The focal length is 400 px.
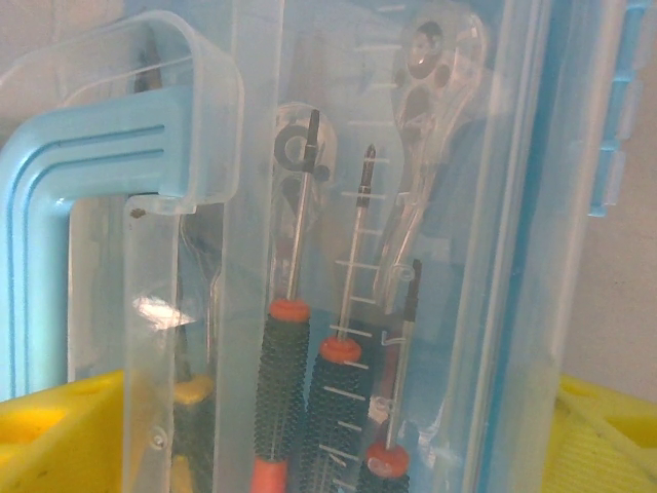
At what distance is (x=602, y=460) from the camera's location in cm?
6.2

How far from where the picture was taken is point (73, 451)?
64 millimetres

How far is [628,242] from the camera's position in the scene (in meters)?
0.147

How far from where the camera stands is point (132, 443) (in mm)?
81

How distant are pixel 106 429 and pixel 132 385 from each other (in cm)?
1.1

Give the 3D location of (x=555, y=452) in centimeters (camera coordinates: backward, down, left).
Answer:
(-7.3, 3.8, -4.2)

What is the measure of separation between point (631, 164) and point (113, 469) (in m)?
0.181

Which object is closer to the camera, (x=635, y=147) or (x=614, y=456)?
(x=614, y=456)

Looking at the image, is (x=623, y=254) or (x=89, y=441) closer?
(x=89, y=441)

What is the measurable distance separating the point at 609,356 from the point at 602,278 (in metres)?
0.030

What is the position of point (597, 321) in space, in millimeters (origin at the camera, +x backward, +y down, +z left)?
(-153, 29, -104)

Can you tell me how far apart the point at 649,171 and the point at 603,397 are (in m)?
0.107

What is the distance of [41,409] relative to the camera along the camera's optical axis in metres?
0.072

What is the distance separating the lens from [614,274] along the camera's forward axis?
150 mm

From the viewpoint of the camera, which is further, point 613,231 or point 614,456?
point 613,231

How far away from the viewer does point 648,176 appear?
0.143 metres

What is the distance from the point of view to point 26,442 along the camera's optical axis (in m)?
0.072
